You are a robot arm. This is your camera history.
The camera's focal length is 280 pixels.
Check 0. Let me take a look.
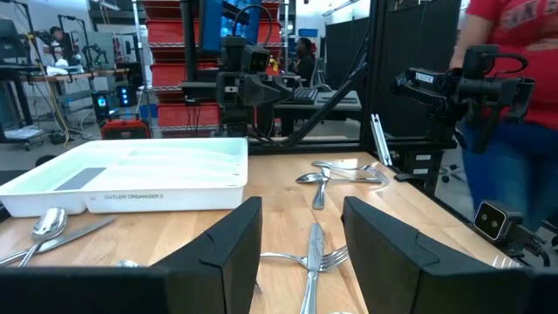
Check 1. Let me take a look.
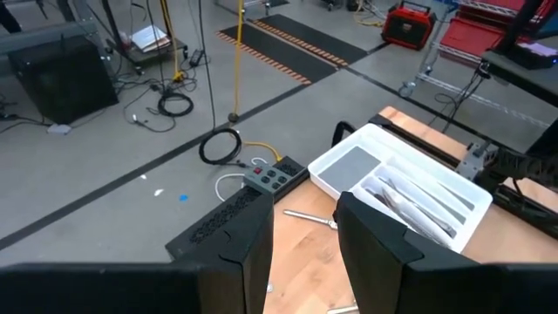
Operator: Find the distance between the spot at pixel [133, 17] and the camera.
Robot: About 3146 mm
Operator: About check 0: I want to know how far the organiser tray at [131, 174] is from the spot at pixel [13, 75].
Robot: About 3855 mm
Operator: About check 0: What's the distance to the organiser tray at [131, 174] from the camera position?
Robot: About 537 mm
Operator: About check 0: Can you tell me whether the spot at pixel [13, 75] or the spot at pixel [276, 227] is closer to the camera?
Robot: The spot at pixel [276, 227]
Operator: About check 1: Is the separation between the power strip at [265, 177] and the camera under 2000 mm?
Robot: Yep
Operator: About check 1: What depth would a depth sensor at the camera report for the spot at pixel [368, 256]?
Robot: About 78 mm
